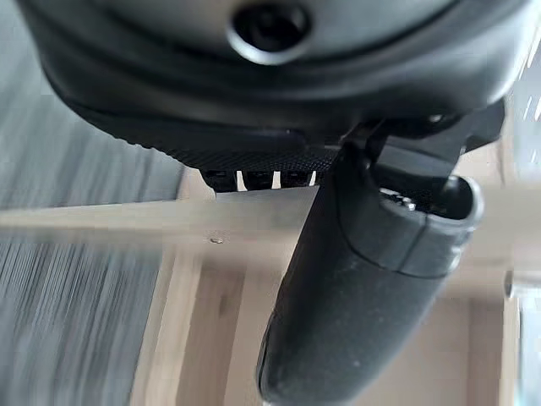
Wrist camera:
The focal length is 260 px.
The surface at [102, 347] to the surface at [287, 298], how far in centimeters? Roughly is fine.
~80 centimeters
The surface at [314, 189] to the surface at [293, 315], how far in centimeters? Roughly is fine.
~5 centimeters
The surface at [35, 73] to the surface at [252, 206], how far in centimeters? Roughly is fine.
~74 centimeters
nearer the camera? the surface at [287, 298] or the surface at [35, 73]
the surface at [287, 298]
